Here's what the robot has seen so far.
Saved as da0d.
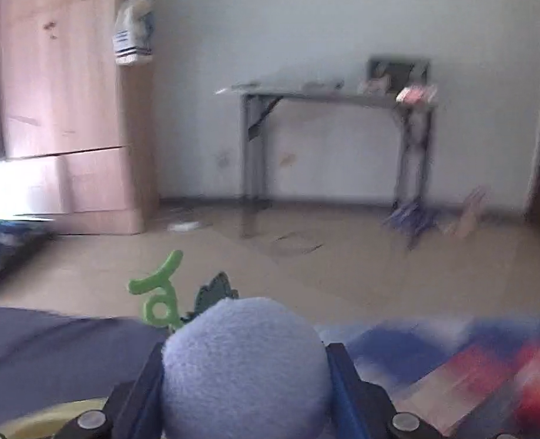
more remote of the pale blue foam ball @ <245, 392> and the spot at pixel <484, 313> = spot at pixel <484, 313>
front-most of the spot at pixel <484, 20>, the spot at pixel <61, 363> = spot at pixel <61, 363>
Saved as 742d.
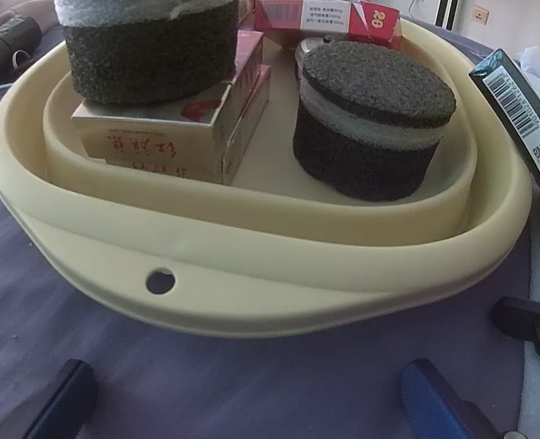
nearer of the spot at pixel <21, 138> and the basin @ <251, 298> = basin @ <251, 298>
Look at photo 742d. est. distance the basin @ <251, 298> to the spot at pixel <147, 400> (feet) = 0.2
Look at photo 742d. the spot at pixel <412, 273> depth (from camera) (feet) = 0.3
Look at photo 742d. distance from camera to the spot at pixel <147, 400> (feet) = 0.4
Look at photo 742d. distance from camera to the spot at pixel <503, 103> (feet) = 0.4
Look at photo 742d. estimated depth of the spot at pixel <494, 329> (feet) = 0.4
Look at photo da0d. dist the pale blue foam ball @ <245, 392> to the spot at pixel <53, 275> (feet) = 5.3
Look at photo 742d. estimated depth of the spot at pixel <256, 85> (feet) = 0.6
